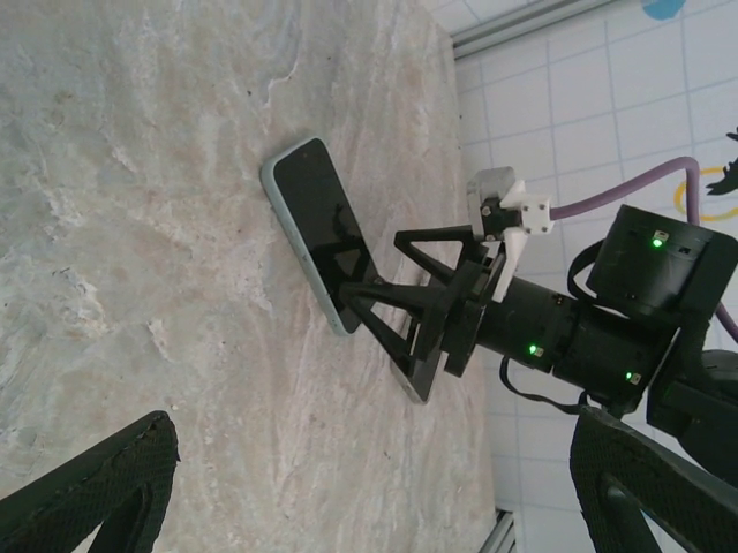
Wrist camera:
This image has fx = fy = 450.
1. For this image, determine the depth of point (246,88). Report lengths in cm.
~30.1 centimeters
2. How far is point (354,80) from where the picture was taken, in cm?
~42.0 centimeters
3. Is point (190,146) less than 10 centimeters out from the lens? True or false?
false
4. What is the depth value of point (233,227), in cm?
~28.2 centimeters
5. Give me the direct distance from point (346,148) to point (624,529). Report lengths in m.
~0.362 meters
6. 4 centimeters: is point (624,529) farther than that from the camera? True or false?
true
